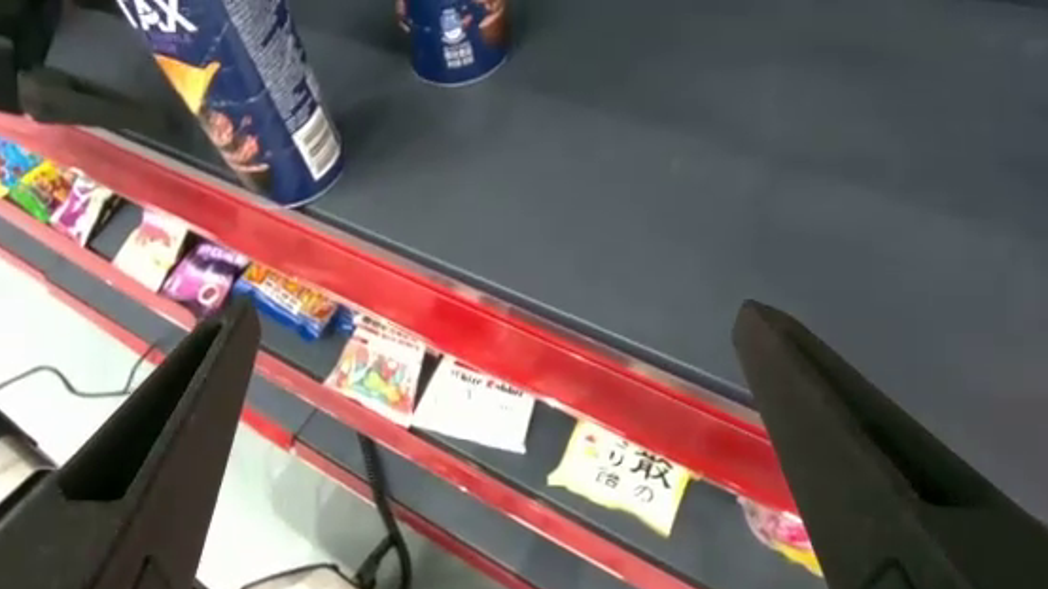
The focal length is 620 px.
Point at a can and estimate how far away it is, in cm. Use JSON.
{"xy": [227, 48], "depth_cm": 25.5}
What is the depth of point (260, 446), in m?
1.297
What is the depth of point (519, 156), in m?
0.341
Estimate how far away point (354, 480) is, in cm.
115.2
